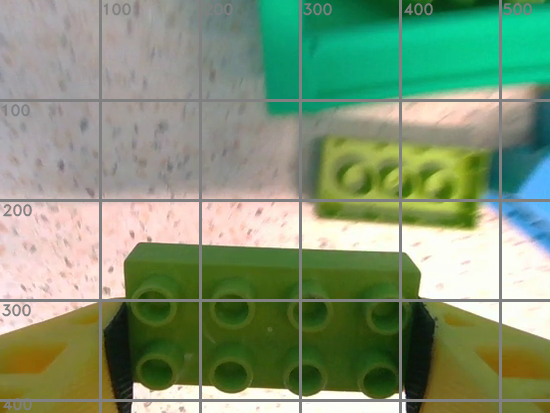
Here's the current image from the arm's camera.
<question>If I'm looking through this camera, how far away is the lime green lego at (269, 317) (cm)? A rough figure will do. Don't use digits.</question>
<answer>Eight centimetres.</answer>
